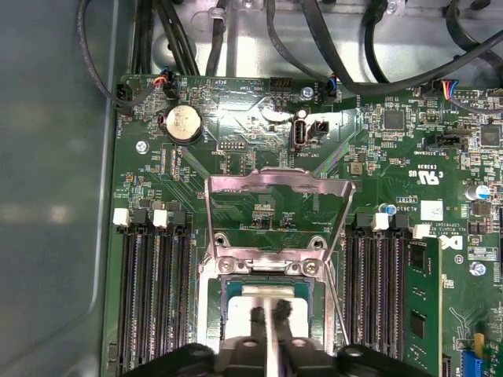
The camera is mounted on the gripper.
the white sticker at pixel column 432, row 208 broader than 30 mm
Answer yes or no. No.
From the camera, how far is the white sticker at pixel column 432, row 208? 181 mm.
